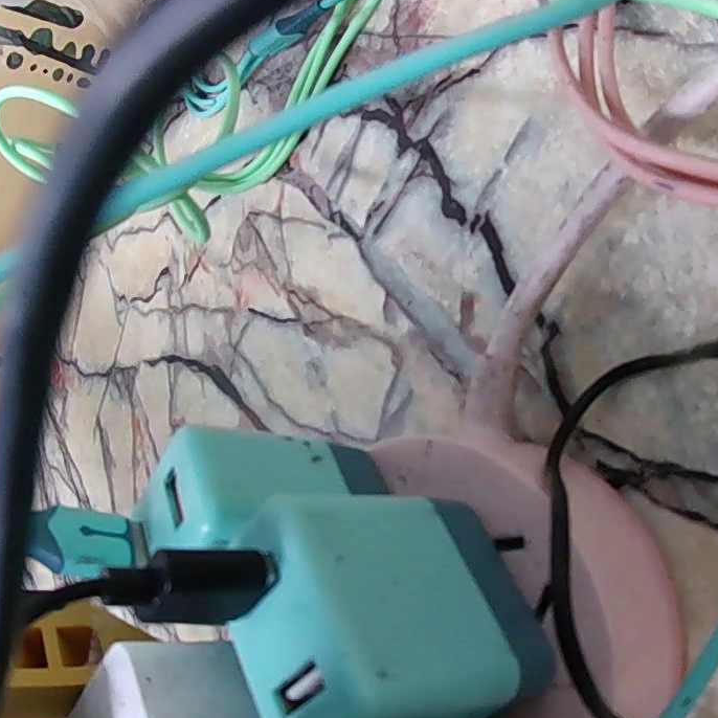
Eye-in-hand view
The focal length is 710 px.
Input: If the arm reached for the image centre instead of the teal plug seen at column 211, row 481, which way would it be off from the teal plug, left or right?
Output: right
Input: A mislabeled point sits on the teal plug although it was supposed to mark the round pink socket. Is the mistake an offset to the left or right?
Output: left
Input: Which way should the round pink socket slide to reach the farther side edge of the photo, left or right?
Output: left
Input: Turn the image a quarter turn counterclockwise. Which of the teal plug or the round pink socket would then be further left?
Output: the teal plug
